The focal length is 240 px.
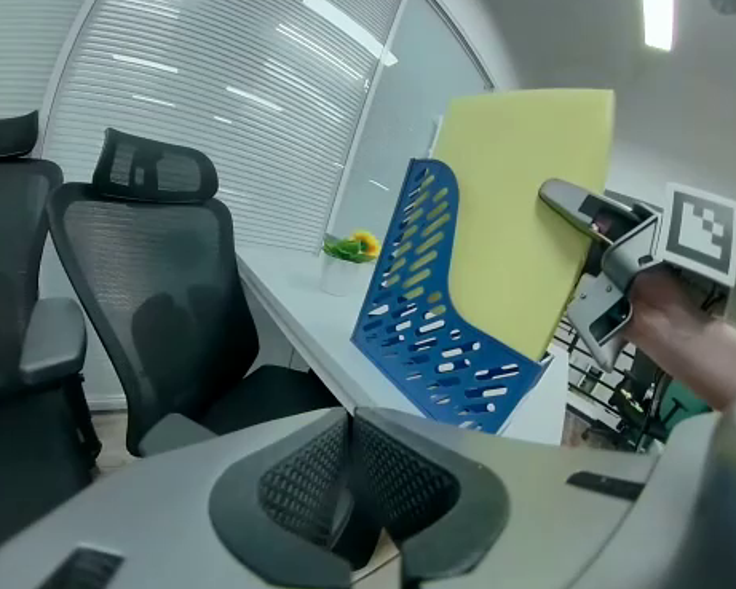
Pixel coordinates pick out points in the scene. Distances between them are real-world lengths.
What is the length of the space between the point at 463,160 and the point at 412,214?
9.6 centimetres

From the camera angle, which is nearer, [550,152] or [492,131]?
[550,152]

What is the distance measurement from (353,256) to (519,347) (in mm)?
429

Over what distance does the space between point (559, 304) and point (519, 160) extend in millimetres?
157

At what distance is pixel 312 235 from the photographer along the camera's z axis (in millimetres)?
984

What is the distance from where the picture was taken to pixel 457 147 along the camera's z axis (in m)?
0.274

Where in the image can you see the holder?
(433, 308)

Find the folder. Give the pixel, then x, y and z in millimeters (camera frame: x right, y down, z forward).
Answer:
[529, 200], at (167, -96, 217)

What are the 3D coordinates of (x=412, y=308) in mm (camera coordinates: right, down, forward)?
(58, 18, 308)

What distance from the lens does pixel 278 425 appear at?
83mm

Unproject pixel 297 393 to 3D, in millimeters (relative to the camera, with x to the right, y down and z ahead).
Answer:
(-190, 273, 616)

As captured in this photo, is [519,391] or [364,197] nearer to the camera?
[519,391]

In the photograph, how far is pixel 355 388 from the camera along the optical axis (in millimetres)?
301

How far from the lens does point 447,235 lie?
276mm

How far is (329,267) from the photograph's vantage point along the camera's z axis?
57.5cm

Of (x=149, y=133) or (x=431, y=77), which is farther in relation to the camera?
(x=431, y=77)

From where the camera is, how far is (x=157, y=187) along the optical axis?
441 millimetres

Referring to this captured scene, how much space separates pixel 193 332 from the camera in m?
0.502

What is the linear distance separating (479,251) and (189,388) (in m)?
0.648
